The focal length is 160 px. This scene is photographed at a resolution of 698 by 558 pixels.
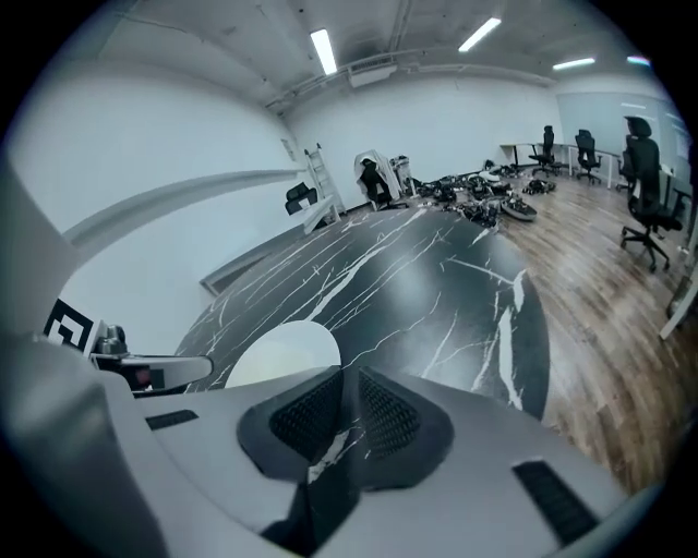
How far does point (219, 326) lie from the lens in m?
0.310

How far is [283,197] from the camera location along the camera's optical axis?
8.006 feet

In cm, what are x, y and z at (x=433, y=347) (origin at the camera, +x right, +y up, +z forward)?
(7.0, -5.6, 12.5)

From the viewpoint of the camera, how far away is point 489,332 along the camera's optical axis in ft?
0.363

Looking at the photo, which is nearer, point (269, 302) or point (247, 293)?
point (269, 302)

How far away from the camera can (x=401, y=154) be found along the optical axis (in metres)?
3.172

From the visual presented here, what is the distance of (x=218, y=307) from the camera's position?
0.410 m

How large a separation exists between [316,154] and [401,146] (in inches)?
79.37

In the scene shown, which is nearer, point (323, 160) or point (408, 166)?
point (408, 166)

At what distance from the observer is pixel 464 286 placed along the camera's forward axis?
159 mm

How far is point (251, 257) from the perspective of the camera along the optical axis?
33.95 inches

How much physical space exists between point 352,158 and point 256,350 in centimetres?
435.8

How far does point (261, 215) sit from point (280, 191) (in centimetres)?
87.6

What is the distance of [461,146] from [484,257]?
4.829 m

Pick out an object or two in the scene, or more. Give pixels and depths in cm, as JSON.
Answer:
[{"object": "plate", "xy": [281, 352], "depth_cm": 17.3}]

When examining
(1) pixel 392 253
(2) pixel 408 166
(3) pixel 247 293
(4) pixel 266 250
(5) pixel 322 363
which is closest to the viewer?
(5) pixel 322 363

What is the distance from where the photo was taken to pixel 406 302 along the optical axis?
17.6 centimetres

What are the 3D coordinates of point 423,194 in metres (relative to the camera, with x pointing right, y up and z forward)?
(1.507, 1.785, 2.987)
